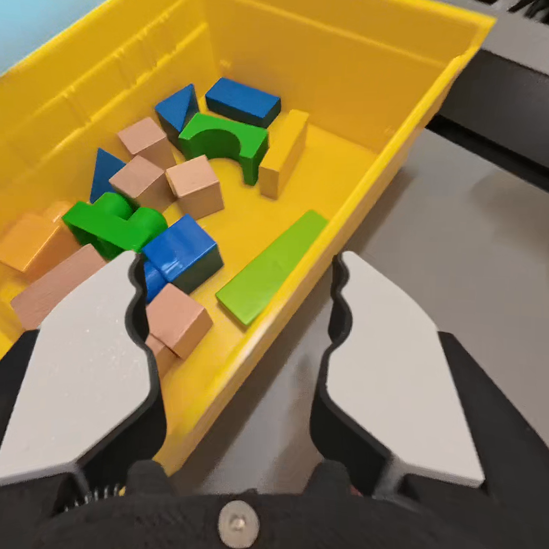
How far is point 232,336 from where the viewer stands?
225 millimetres

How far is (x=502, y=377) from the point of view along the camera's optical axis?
0.22 meters

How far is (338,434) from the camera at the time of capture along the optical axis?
0.07 meters

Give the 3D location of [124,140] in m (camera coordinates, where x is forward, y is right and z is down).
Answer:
(0.261, -0.115, -0.102)

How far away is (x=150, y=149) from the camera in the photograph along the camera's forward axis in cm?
26.1

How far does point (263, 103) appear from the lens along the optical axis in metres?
0.30

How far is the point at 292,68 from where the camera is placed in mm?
277

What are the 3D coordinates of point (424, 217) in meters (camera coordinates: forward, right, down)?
(0.269, 0.104, -0.041)

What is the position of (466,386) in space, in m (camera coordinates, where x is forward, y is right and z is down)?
(0.080, 0.039, 0.023)

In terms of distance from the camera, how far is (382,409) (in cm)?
7.3

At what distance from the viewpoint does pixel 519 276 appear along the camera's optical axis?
0.25 meters

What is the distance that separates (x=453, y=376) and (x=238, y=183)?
9.01 inches

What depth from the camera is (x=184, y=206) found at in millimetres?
245
